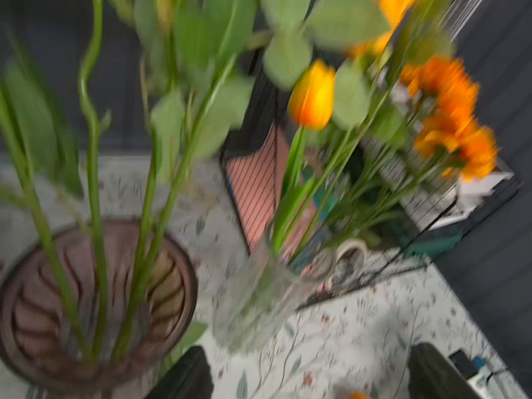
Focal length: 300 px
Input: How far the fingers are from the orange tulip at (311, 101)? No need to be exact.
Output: 18 cm
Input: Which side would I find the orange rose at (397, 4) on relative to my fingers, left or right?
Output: right
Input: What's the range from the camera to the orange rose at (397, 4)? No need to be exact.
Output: 23 cm
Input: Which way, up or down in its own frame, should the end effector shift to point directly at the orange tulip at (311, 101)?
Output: up
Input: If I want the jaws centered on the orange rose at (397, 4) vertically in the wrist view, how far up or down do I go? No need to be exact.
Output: up 10 cm
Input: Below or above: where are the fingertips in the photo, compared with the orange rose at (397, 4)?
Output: below
